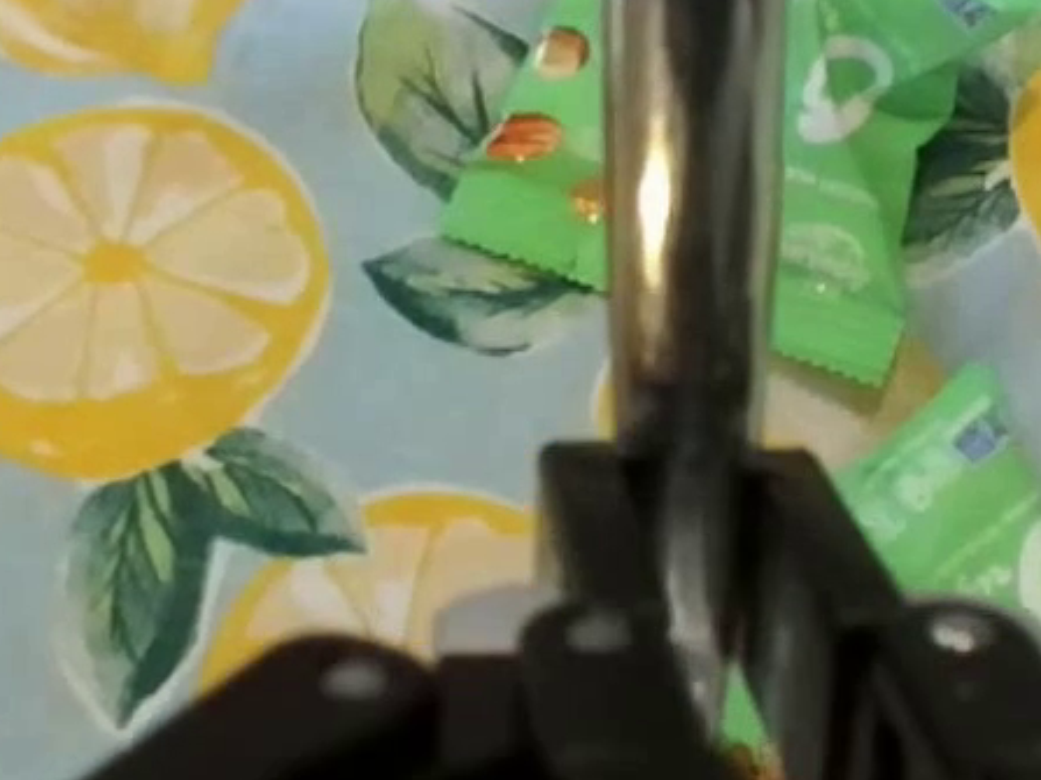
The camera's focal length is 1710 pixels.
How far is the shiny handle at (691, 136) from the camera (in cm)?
15.1
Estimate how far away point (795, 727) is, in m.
0.147
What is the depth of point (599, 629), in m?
0.127
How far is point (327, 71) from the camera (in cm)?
33.6
